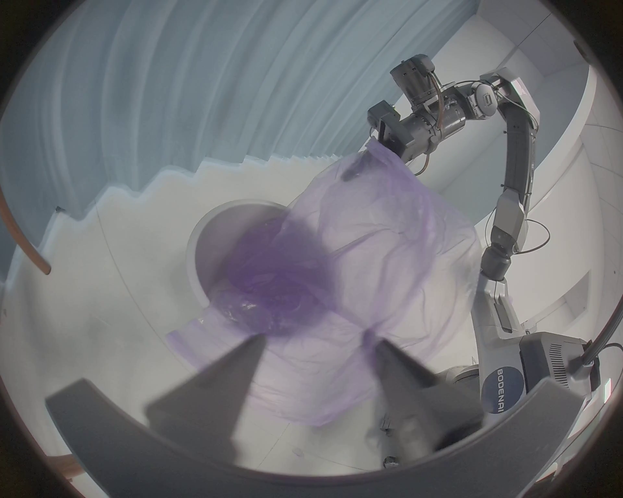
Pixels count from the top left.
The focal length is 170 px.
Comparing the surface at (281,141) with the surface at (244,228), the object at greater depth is the surface at (281,141).
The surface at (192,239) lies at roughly eighteen centimetres from the camera.
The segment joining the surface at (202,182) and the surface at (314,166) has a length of eighty-six centimetres.
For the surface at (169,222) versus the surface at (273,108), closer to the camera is the surface at (169,222).
